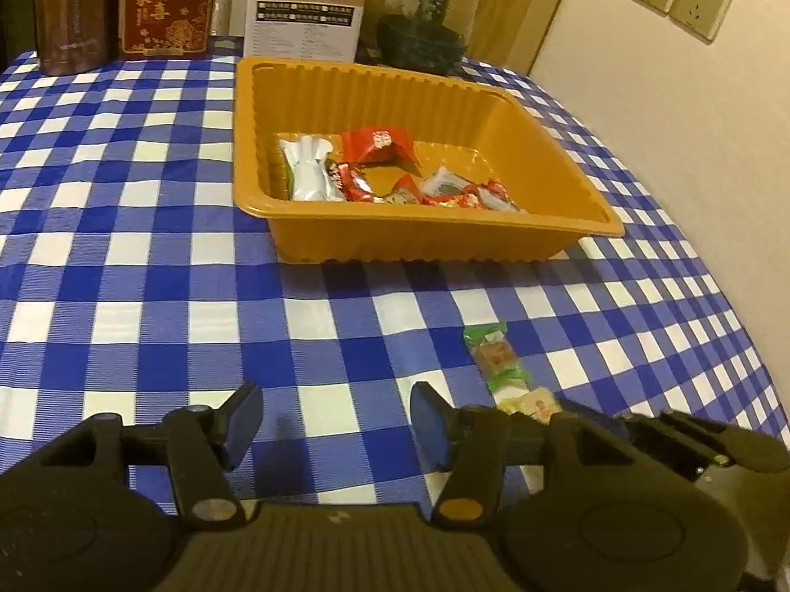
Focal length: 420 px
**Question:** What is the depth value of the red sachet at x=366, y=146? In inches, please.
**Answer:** Around 13.2 inches.

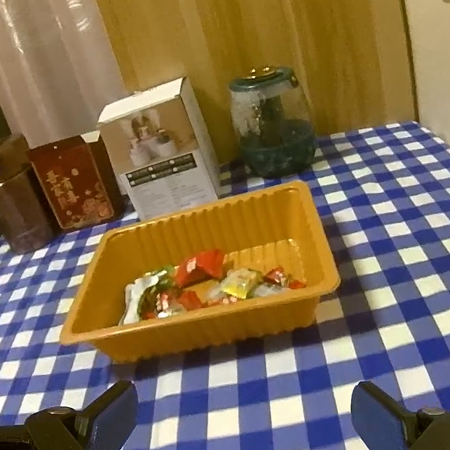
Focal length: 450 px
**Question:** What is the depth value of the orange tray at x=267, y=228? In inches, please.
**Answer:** Around 21.7 inches.

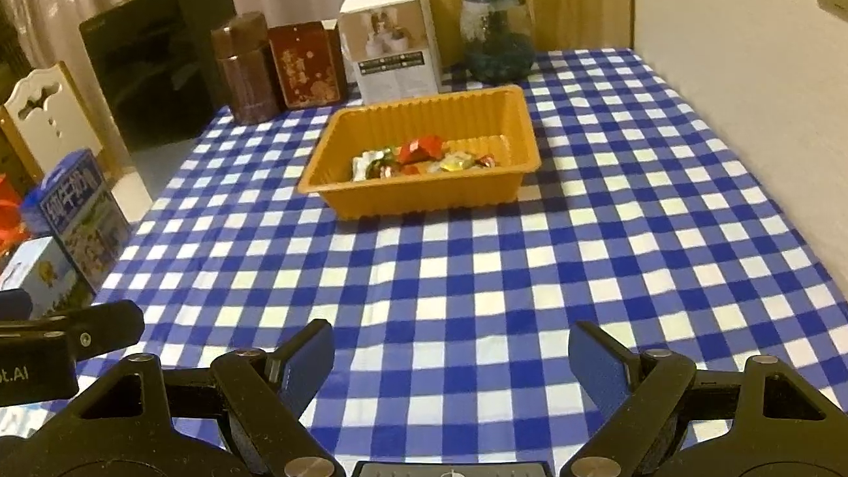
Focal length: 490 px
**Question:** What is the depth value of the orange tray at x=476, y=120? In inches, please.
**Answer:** Around 26.9 inches.

